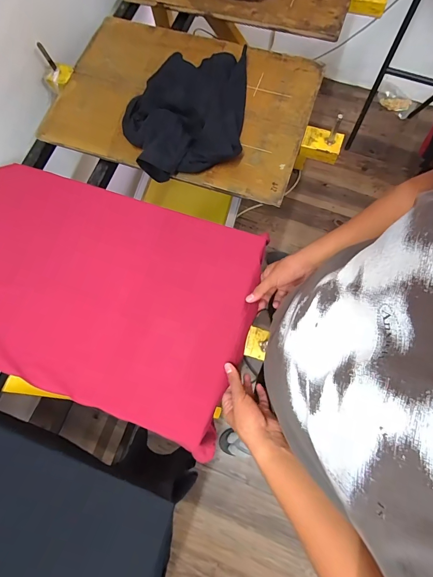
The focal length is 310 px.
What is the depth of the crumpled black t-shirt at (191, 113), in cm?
68.3
